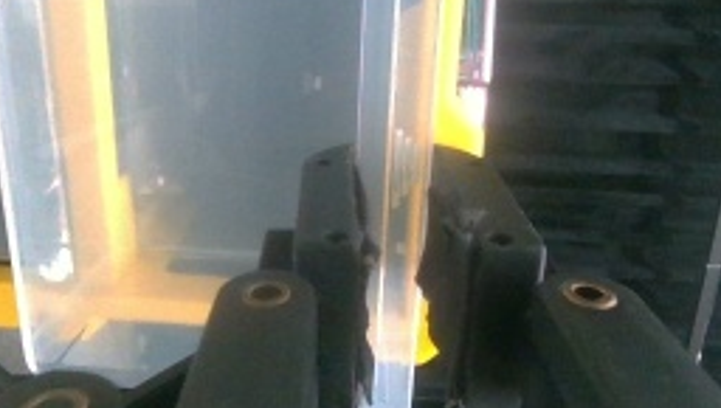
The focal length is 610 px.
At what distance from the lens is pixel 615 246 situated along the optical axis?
2209mm

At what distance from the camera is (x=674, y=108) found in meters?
2.009

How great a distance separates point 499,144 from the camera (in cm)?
203.2

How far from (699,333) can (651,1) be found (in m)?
1.241

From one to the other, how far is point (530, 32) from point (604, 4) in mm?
234

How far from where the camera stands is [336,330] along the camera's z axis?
8.1 cm

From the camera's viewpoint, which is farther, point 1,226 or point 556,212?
point 556,212

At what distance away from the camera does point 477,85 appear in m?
1.850

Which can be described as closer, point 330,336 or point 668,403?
point 668,403

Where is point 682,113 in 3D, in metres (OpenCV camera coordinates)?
(1.044, -0.295, 2.017)

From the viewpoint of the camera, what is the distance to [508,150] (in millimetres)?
2044

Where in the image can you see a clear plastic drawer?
(201, 83)

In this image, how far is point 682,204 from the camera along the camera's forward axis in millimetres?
2142

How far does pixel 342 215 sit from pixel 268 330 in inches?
0.95

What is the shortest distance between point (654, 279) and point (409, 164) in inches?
95.05

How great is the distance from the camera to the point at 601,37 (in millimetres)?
1912

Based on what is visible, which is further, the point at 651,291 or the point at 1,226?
the point at 651,291

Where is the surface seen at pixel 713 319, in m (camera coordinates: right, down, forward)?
(1.285, 0.418, 2.317)
